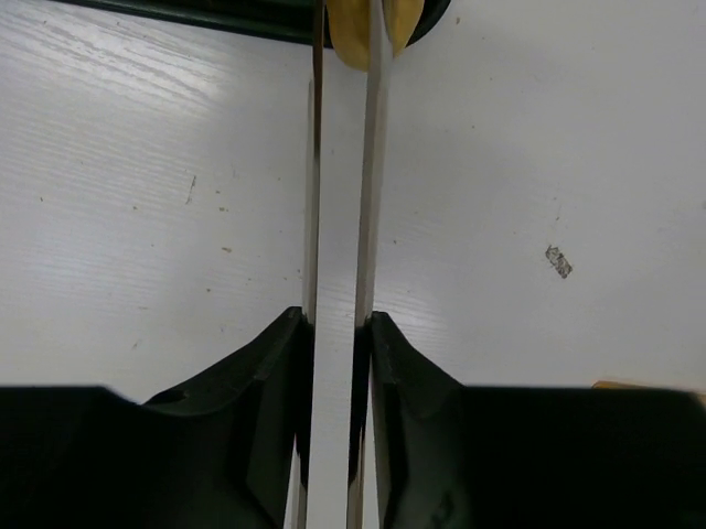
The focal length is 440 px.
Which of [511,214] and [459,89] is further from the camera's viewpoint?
[511,214]

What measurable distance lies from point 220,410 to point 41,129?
0.205 meters

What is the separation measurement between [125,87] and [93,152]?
35mm

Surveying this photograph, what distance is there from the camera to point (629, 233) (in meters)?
0.297

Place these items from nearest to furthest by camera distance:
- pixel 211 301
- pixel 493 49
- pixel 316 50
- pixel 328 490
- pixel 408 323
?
pixel 316 50, pixel 493 49, pixel 211 301, pixel 408 323, pixel 328 490

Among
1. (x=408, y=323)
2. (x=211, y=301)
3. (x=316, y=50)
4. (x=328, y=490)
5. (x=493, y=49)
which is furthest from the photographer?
(x=328, y=490)

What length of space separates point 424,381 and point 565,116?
228mm

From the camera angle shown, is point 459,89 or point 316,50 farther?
point 459,89

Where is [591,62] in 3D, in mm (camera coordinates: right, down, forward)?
(133, -115, 239)

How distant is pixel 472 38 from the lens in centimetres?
22.0

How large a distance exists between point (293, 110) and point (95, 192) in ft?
0.352

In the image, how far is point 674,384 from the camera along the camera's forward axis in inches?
15.03

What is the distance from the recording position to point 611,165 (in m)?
0.271

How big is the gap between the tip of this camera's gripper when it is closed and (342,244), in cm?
11.0

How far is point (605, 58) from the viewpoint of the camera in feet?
0.785

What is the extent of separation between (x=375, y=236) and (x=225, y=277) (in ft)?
0.294

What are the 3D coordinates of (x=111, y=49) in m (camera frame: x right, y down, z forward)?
(-0.107, -0.098, 0.191)

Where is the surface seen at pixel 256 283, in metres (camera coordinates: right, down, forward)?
(-0.057, 0.009, 0.255)

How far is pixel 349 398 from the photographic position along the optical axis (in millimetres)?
309

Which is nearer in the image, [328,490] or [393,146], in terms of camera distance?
[393,146]

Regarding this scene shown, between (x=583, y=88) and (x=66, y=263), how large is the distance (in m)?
0.300

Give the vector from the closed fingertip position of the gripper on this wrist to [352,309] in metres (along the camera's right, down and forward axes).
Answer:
(0.006, 0.009, 0.127)

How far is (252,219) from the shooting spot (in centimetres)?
23.8

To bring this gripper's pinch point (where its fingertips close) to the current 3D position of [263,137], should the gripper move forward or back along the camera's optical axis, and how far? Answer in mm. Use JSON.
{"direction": "forward", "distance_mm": 71}

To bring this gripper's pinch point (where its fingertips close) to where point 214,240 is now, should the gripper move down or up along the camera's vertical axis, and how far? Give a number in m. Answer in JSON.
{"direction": "up", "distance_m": 0.032}

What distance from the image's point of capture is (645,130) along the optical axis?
265 mm

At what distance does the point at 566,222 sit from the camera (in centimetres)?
28.2
